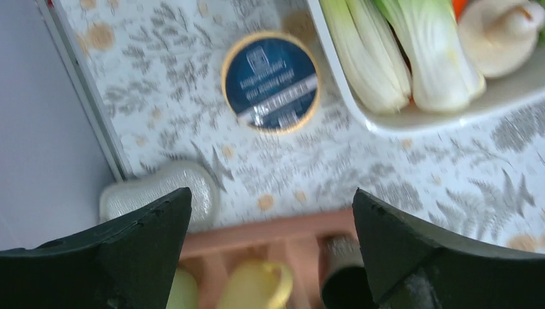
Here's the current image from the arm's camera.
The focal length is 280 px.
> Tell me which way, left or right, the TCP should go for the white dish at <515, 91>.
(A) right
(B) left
(A)
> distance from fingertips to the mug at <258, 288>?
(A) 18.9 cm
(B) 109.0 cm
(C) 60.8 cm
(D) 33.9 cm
(A)
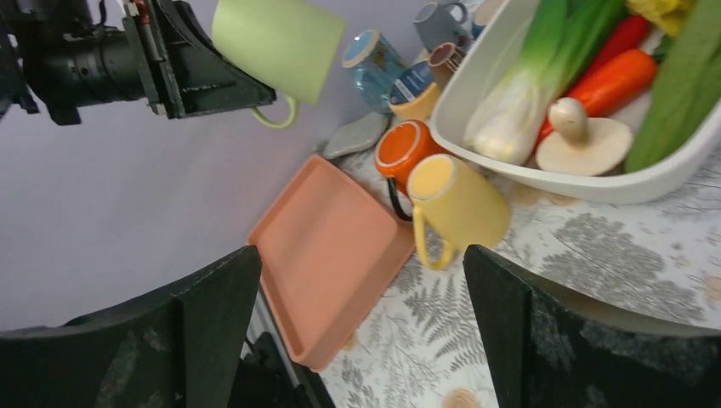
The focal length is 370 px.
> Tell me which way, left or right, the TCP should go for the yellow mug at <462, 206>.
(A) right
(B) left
(A)
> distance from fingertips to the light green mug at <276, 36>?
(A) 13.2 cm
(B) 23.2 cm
(B)
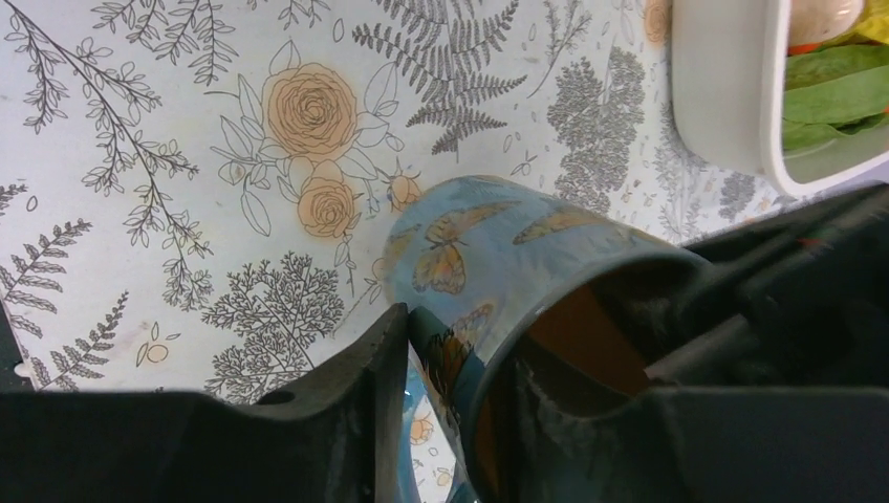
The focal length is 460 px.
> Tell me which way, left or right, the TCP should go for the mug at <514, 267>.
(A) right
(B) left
(A)
